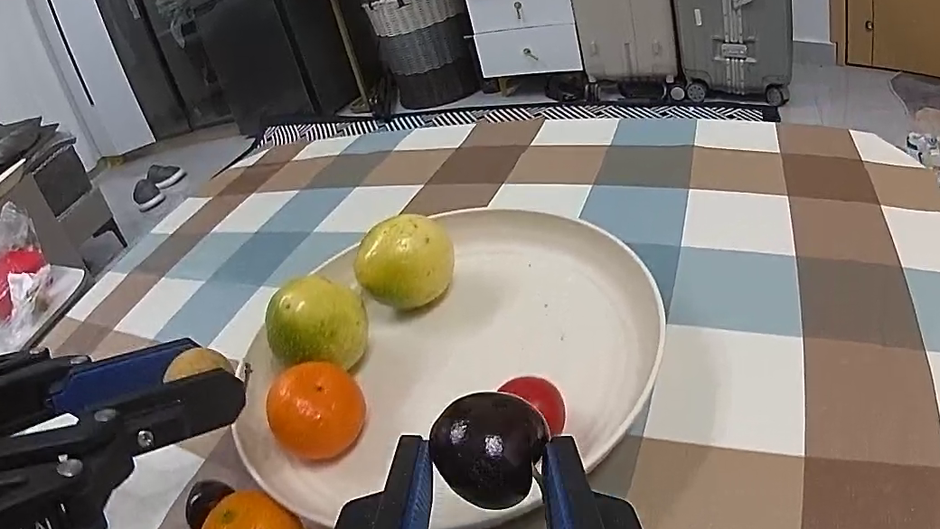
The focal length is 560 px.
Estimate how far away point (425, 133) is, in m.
0.496
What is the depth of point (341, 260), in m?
0.306
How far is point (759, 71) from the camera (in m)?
1.312
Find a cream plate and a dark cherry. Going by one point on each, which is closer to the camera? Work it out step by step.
Cream plate: at (546, 295), depth ≈ 27.7 cm
Dark cherry: at (485, 442), depth ≈ 11.5 cm
Depths: 11.5 < 27.7
Closer: dark cherry
